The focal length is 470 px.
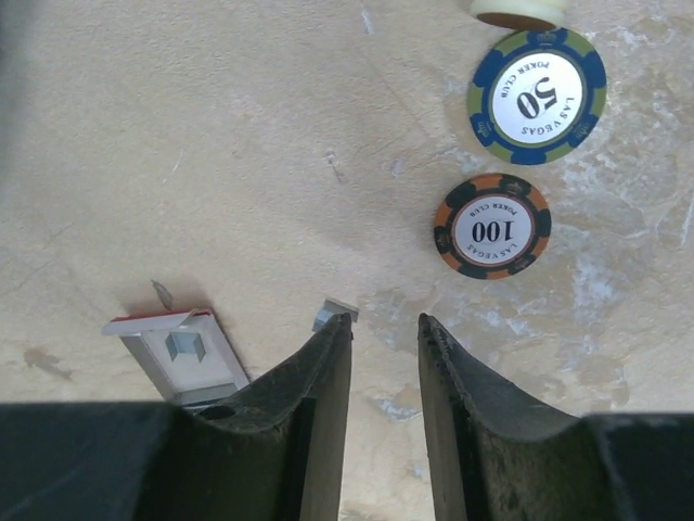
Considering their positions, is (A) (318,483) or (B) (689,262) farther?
(B) (689,262)

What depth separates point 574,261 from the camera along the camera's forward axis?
163 mm

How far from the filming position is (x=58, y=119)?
16.2 centimetres

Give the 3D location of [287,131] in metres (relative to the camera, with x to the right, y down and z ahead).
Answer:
(-0.019, -0.041, 0.153)

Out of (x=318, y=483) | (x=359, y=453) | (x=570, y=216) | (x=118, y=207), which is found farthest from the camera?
(x=359, y=453)

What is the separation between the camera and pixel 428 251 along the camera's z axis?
0.554 ft

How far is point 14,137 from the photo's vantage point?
0.549 feet

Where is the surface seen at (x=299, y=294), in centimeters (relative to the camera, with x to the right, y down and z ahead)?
(-1.8, 1.3, 18.7)

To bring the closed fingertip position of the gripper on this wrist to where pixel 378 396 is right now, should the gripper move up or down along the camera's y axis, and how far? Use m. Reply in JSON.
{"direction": "down", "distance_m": 0.033}

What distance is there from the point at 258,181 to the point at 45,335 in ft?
0.426

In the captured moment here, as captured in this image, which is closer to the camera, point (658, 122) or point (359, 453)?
point (658, 122)

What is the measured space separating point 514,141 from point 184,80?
103 mm

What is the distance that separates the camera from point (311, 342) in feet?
0.388

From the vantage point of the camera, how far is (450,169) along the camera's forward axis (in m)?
0.152

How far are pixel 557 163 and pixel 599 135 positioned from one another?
14 millimetres

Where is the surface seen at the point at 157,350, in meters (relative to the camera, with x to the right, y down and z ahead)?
(-0.082, 0.039, 0.212)

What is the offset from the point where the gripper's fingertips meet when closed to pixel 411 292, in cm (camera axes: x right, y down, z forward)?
(1.4, -1.6, 3.2)

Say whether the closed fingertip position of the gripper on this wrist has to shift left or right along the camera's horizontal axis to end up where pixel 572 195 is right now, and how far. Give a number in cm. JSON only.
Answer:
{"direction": "right", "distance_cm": 6.4}

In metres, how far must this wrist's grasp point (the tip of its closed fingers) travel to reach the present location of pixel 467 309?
0.050

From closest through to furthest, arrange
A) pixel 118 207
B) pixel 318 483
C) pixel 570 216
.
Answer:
pixel 318 483 < pixel 570 216 < pixel 118 207

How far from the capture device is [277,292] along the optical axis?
0.188m

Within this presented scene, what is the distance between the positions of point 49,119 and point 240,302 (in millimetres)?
88

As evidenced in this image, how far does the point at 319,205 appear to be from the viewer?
0.542ft

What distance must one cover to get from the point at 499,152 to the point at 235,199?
3.55 inches

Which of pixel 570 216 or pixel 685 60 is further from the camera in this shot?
pixel 570 216

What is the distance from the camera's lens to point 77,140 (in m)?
0.165

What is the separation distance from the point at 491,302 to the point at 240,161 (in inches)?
4.12
